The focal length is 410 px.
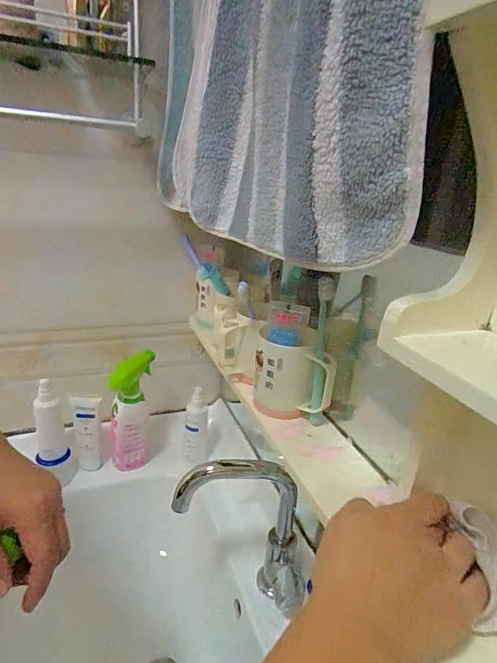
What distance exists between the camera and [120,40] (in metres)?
0.548

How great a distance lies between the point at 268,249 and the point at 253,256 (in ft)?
1.251

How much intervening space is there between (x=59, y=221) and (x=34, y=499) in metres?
0.570

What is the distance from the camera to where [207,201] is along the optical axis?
0.451 metres

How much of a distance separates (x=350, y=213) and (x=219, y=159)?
8.30 inches

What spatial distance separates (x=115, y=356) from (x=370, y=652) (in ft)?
2.201

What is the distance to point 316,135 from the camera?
274 millimetres

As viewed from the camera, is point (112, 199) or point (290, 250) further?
point (112, 199)

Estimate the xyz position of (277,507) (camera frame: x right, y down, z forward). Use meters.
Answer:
(0.049, 0.304, 0.706)

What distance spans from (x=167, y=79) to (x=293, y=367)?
489 mm

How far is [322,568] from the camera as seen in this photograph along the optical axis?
0.270m

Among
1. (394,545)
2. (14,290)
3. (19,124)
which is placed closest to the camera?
(394,545)

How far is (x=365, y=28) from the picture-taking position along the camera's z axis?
0.236 m

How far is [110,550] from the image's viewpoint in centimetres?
72.1

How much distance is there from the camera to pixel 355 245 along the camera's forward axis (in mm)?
294

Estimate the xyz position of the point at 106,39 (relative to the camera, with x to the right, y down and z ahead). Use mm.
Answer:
(-191, -393, 549)

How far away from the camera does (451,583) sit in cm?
27.9

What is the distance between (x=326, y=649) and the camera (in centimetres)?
23.2

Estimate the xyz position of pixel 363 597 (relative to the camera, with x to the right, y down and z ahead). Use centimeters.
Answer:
(7.3, 16.8, 25.8)

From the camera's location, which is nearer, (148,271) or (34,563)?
(34,563)

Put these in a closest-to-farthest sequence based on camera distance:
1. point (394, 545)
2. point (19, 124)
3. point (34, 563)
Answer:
point (394, 545) → point (34, 563) → point (19, 124)

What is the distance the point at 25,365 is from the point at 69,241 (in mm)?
241

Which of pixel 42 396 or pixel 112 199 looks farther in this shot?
pixel 112 199
